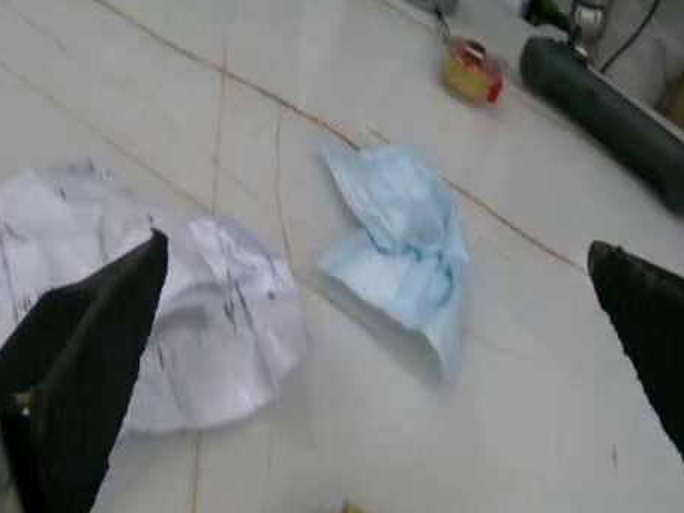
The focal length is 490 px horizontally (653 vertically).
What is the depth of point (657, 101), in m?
1.877
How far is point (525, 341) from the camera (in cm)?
28.7
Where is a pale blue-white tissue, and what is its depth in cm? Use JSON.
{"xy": [405, 261], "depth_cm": 27.3}
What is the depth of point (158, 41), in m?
0.361
